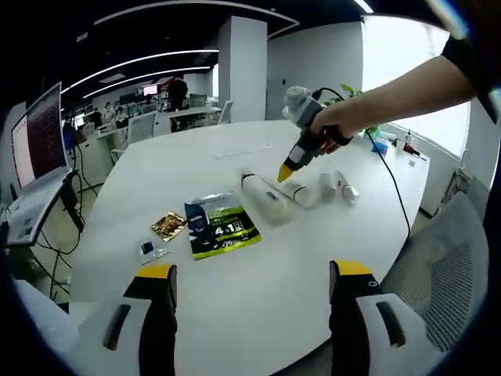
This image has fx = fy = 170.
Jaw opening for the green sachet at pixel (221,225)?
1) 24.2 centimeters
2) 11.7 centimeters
2) 11.7 centimeters
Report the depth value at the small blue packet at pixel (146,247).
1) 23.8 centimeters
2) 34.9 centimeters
1) 23.8 centimeters
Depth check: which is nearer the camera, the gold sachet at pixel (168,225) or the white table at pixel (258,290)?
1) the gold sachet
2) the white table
2) the white table
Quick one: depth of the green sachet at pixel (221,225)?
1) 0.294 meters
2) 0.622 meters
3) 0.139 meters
1) 0.294 meters
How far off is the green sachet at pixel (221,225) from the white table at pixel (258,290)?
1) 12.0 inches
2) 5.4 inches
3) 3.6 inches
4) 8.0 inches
2) 5.4 inches
